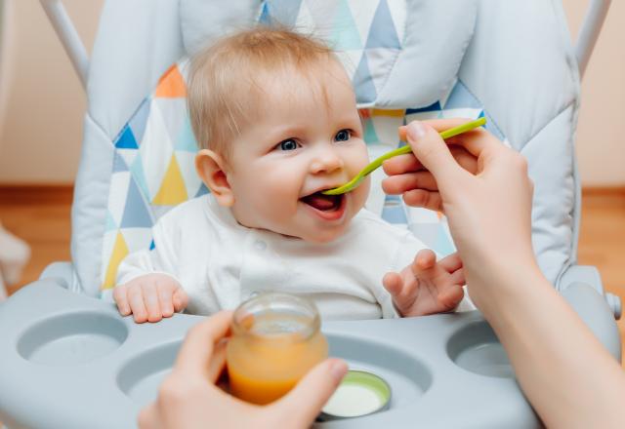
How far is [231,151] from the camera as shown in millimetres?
939

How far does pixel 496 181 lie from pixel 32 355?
51 cm

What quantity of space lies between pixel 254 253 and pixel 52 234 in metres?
1.40

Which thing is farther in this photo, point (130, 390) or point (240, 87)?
point (240, 87)

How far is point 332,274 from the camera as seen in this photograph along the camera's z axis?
949 mm

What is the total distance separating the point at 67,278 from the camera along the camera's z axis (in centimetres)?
100

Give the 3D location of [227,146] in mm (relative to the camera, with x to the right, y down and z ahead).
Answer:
(-104, -83, 944)

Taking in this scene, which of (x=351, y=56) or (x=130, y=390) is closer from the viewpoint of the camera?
(x=130, y=390)

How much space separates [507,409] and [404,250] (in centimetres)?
35

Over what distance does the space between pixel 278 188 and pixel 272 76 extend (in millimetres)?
134

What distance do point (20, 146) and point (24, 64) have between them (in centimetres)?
25

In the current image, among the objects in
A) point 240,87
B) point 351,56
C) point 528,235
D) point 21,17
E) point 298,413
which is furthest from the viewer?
point 21,17

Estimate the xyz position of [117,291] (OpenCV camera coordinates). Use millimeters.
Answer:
(-223, 88, 888)

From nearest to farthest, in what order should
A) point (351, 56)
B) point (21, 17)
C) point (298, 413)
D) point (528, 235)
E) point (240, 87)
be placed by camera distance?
point (298, 413) < point (528, 235) < point (240, 87) < point (351, 56) < point (21, 17)

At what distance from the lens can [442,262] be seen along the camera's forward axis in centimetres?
86

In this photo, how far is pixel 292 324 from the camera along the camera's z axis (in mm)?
631

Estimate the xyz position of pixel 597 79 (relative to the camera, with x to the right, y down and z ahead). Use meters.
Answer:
(0.78, -0.37, 2.12)

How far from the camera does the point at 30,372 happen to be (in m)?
0.73

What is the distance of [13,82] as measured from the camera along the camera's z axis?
7.19 ft

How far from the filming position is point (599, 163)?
2.21 metres

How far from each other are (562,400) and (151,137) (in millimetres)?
676

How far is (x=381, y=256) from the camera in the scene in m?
0.97

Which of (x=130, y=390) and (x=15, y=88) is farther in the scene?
(x=15, y=88)
